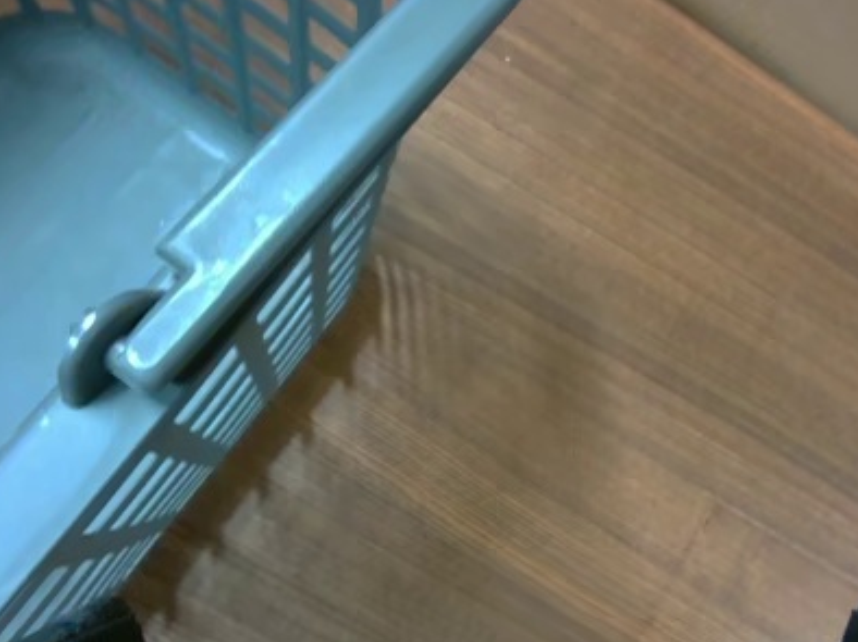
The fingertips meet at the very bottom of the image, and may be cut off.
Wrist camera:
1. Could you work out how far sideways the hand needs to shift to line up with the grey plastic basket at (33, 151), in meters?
For the grey plastic basket at (33, 151): 0.238 m left.
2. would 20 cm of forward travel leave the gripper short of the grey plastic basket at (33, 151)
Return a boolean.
true
